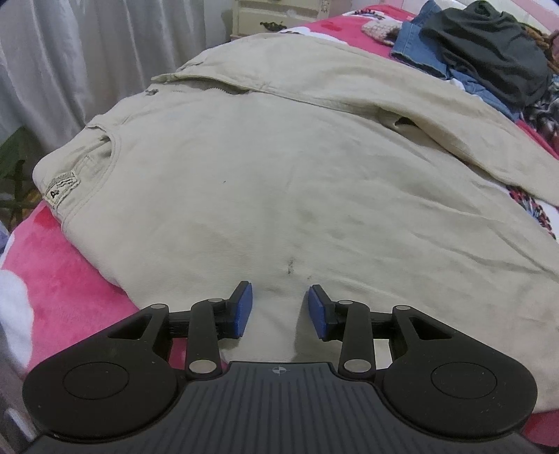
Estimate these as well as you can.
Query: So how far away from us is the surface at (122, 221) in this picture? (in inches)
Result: about 5.7 in
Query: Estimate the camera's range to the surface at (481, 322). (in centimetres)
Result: about 14.5 cm
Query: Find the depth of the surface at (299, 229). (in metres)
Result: about 0.165 m
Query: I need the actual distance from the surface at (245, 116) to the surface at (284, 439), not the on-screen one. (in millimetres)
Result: about 227 mm
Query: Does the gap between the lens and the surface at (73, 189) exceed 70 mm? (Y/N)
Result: Y
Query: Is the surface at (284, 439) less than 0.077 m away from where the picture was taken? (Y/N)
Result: Y
